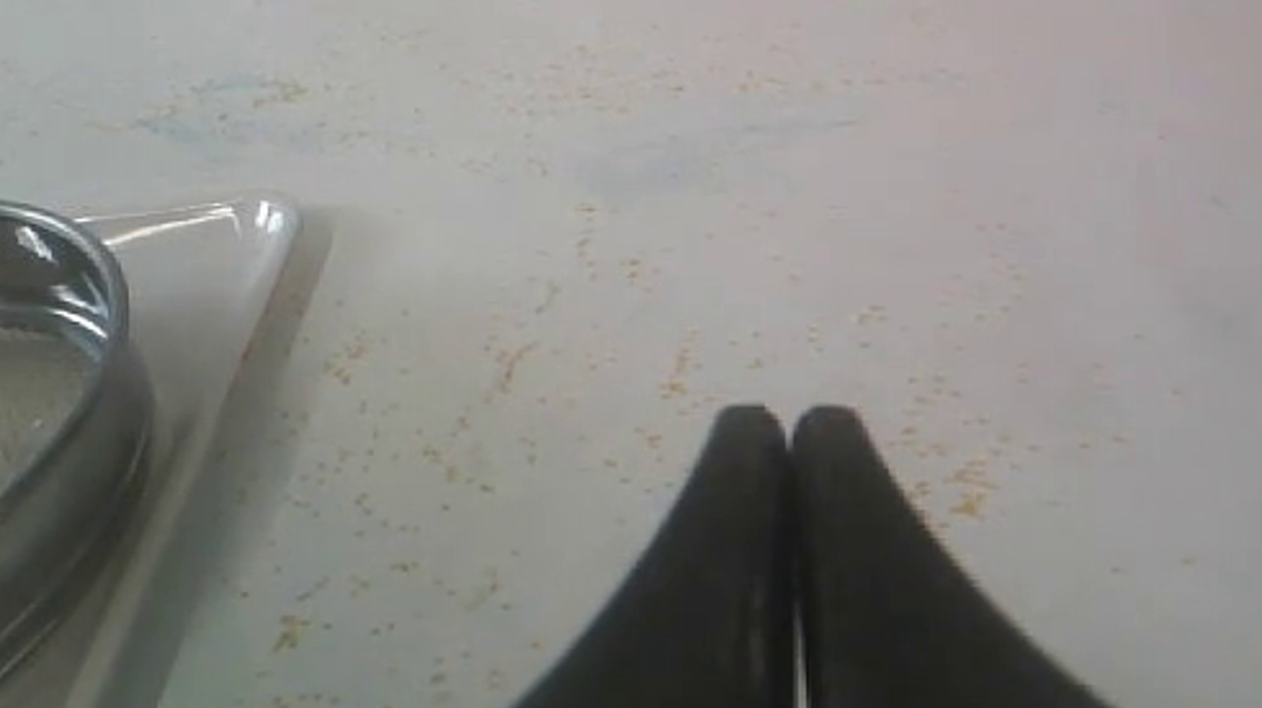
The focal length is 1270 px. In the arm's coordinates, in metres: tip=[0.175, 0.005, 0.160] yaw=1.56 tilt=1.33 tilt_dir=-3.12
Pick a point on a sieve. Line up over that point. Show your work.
Sieve: pixel (47, 400)
Spot straight below the gripper: below the image
Gap right in the image: about -0.235 m
Gap up in the image: about 0.202 m
Image right, in the arm's axes = (cos(yaw), sin(yaw)) = (cos(1.56), sin(1.56)) = (0.011, 1.000)
Image up, in the arm's axes = (-sin(yaw), cos(yaw)) = (-1.000, 0.011)
Move = gap right * image right + gap up * image up = -0.235 * (0.011, 1.000) + 0.202 * (-1.000, 0.011) = (-0.205, -0.233) m
Target = tip + move = (0.175, 0.005) + (-0.205, -0.233) = (-0.030, -0.228) m
Length of the move = sqrt((-0.205)^2 + (-0.233)^2) = 0.310 m
Already lined up (within 0.02 m)? 0.310 >= 0.02, so no
